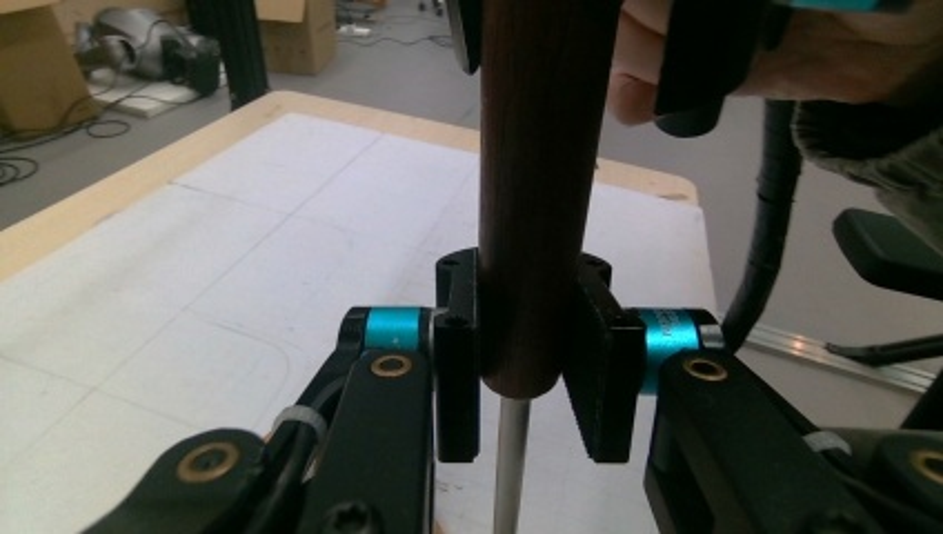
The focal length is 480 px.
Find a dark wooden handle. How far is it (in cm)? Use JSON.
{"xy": [548, 38], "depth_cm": 6.7}
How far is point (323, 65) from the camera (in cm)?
251.9
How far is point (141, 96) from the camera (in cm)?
197.5
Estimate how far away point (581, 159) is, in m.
0.08
